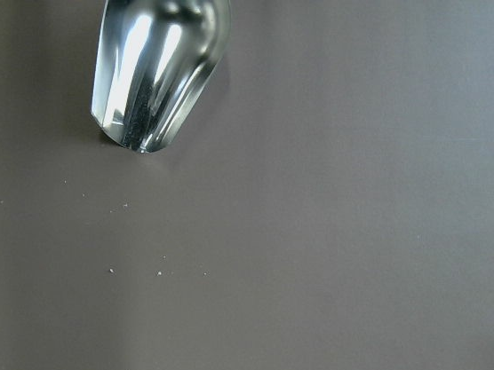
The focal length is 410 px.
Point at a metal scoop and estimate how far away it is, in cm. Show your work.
Position in the image: (161, 46)
Opposite edges: (96, 65), (207, 78)
Apparent size = √((207 - 96)² + (78 - 65)²) = 112 px
Real size ≈ 8.7 cm
Distance from the camera = focal length · real size / apparent size = 410 · 8.7 / 112 = 31.8 cm
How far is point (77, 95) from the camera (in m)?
0.347
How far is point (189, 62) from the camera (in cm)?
32.7
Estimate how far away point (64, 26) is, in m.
0.349
